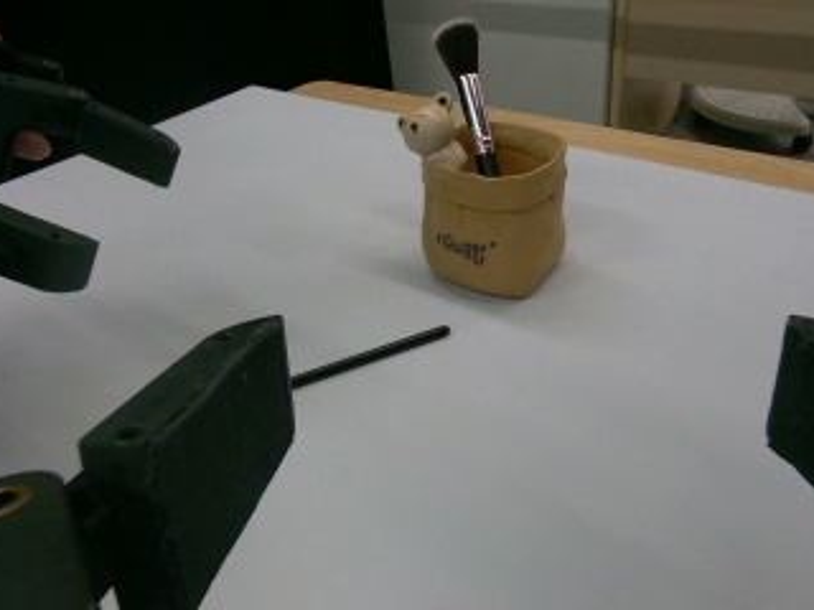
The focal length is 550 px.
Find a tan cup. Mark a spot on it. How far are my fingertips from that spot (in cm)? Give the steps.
Where the fingertips would meet: at (523, 337), depth ≈ 11.2 cm
Tan cup: at (494, 235), depth ≈ 28.7 cm
Forward = object depth − fingertip depth = 28.7 − 11.2 = 17.5 cm
Right of the fingertips ≈ -0.1 cm
Down from the fingertips ≈ -4.3 cm
Distance = √(forward² + right² + down²) = √(17.5² + (-0.1)² + (-4.3)²) = 18.0 cm
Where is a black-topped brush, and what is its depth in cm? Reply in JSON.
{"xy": [456, 36], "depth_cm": 30.4}
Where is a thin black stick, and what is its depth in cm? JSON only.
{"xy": [344, 364], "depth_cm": 28.1}
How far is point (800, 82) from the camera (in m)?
1.287
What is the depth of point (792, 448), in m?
0.090
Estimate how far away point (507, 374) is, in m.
0.271
